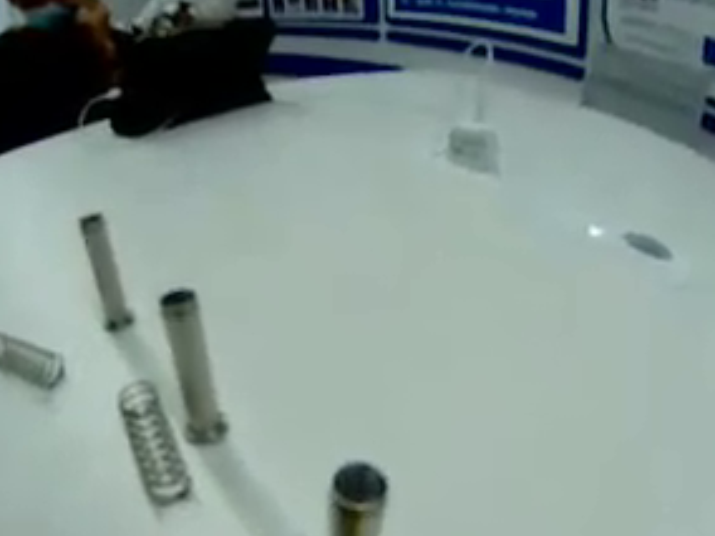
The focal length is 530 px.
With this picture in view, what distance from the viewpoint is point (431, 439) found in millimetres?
180

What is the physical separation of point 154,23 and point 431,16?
1311 mm

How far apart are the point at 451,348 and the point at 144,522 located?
145 millimetres

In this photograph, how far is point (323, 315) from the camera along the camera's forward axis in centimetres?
24.6

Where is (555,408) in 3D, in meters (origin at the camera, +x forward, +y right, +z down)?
(0.198, 0.081, 0.051)

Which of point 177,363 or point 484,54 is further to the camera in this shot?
point 484,54

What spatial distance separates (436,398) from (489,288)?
0.10m

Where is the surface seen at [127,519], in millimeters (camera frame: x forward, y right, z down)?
(141, -72, 78)

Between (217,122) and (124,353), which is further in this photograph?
(217,122)

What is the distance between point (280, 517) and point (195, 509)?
0.03 meters

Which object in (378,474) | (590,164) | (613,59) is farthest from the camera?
(613,59)

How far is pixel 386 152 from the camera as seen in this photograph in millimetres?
491

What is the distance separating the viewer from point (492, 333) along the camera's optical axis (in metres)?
0.24

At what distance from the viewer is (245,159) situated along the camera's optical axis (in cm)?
47.1

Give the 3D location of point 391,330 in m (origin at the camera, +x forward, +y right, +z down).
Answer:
(0.238, 0.015, 0.028)

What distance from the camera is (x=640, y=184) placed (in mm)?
497

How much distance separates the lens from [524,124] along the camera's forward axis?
666mm

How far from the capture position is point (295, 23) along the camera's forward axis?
11.029 ft

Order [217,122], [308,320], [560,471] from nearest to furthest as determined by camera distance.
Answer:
[560,471]
[308,320]
[217,122]

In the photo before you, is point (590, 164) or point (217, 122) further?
point (217, 122)

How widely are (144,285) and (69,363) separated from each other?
0.07 m

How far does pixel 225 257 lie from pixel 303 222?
0.210 ft

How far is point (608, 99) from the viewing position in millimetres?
1677
